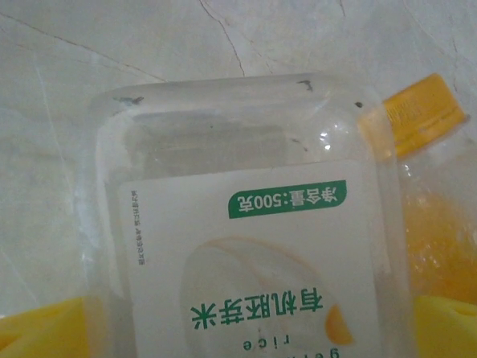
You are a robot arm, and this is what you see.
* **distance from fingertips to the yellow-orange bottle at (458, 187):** 11 centimetres
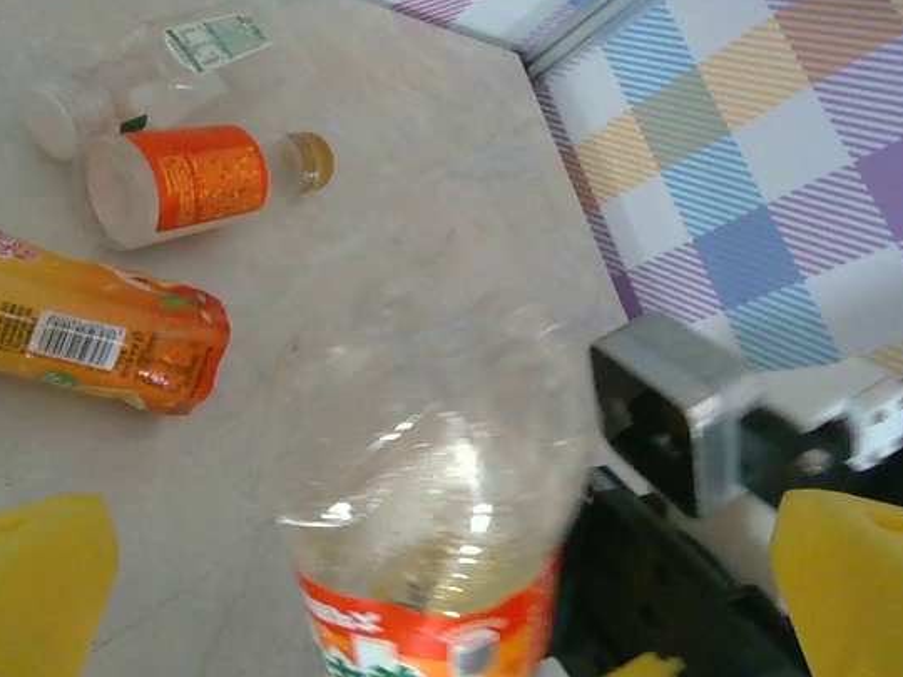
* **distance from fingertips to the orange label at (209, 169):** 30 centimetres
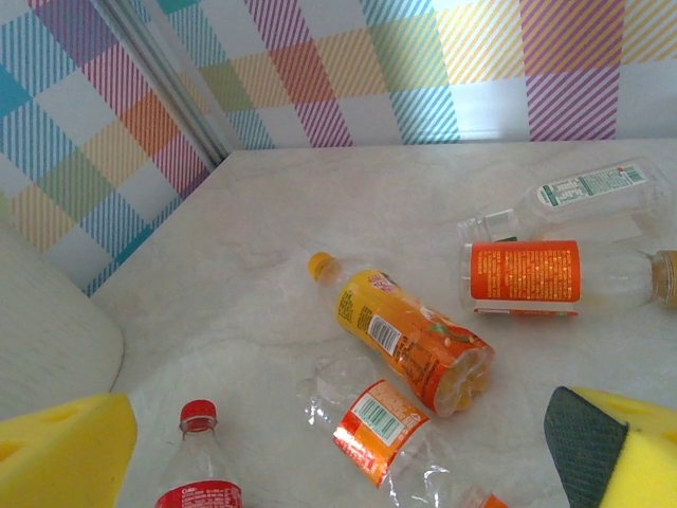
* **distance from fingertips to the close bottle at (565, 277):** 26 centimetres
